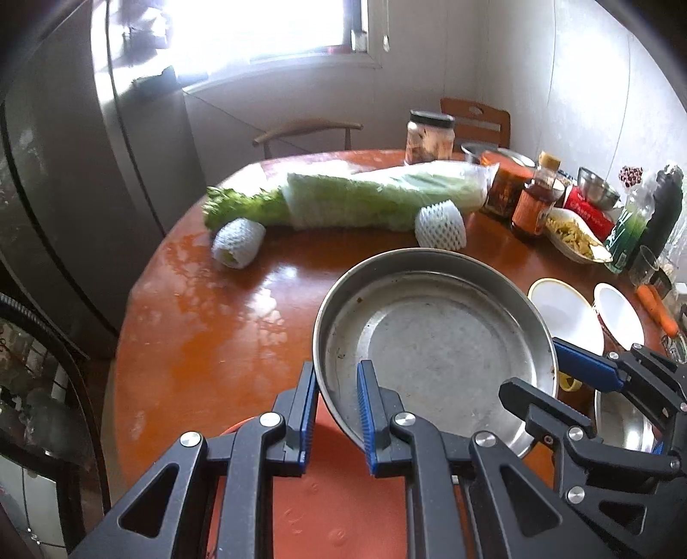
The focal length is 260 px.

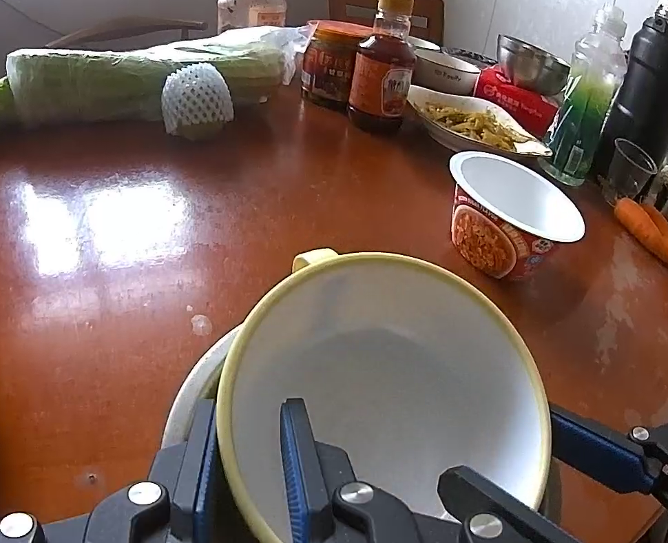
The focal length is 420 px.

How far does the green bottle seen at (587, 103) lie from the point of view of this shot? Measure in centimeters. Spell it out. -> Thirty-nine centimetres
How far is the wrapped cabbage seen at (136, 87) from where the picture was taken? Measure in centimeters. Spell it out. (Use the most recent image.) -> Thirty-four centimetres
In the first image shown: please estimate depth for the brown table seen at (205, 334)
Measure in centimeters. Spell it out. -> Twenty-five centimetres
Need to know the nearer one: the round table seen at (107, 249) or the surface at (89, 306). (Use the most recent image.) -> The surface at (89, 306)
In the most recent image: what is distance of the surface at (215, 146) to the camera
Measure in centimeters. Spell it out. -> Thirty-five centimetres
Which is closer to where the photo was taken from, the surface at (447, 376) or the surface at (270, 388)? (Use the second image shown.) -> The surface at (270, 388)
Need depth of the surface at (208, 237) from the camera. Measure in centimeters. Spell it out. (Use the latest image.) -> Twenty-six centimetres
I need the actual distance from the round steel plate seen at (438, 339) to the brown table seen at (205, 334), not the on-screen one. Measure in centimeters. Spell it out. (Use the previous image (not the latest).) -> Twenty-two centimetres
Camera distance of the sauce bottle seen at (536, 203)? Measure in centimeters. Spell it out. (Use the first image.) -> Twenty-nine centimetres
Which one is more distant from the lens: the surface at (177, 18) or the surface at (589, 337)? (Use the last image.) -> The surface at (177, 18)
